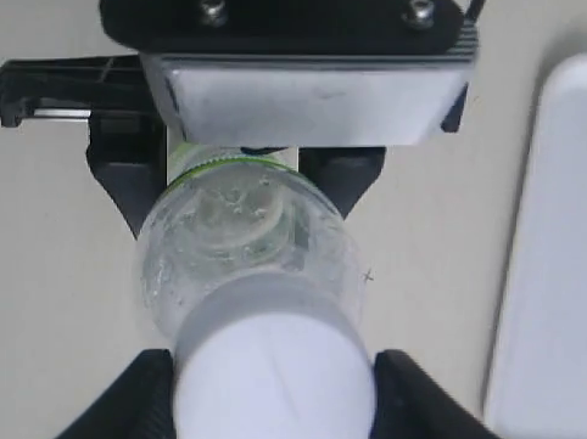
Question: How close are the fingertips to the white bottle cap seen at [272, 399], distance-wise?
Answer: Close to 2.2cm.

